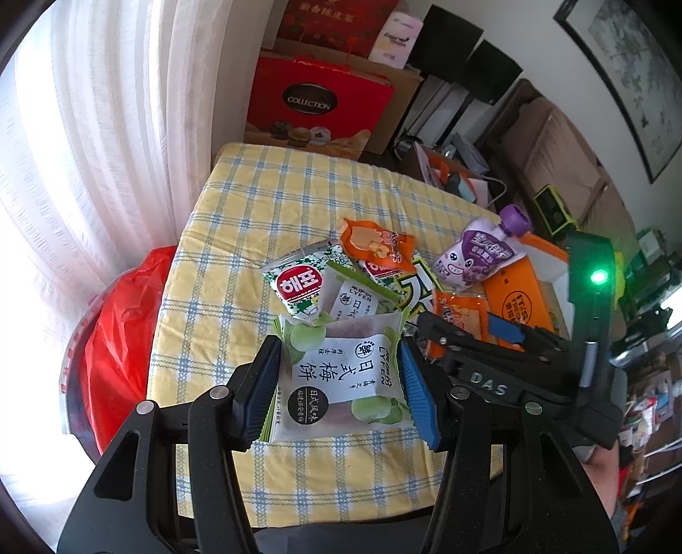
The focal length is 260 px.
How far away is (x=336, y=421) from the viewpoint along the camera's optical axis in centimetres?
9.7

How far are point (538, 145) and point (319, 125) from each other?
2.793ft

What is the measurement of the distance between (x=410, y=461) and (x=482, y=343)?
11.8cm

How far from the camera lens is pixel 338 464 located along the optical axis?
0.511 feet

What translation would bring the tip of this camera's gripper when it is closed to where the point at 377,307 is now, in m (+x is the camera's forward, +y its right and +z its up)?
(0.066, 0.029, 0.010)

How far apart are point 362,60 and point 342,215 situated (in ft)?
1.502

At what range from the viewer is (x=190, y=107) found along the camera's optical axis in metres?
0.188

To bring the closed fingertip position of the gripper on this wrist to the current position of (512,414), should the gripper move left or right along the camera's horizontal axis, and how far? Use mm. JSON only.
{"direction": "right", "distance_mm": 57}

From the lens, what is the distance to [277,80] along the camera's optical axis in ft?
1.346

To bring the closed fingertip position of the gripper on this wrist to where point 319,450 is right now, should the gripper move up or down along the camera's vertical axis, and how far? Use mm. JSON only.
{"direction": "down", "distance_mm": 92}

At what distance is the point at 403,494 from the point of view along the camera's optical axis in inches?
5.91

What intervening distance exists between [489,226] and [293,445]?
0.245 m

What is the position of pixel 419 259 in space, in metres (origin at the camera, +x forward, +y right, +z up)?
(0.264, 0.083, 0.016)

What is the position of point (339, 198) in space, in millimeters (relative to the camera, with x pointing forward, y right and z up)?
(290, 1, 86)

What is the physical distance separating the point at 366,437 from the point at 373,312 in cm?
9.8

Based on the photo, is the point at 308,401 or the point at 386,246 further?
the point at 386,246

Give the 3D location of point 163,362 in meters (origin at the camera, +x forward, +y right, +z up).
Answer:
(0.156, -0.130, -0.065)

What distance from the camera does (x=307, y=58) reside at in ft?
1.336

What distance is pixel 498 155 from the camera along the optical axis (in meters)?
0.812

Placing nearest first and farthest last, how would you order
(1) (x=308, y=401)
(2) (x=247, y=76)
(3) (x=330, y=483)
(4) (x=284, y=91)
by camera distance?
1. (1) (x=308, y=401)
2. (3) (x=330, y=483)
3. (2) (x=247, y=76)
4. (4) (x=284, y=91)

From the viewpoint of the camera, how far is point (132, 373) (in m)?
0.221

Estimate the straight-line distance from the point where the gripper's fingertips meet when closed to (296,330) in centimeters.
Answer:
2.4

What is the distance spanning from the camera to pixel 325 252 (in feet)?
0.766

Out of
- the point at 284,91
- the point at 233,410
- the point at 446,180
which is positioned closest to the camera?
the point at 233,410

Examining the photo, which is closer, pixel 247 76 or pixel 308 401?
pixel 308 401

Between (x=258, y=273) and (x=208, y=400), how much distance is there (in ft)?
0.507

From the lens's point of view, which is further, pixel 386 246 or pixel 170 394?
pixel 386 246
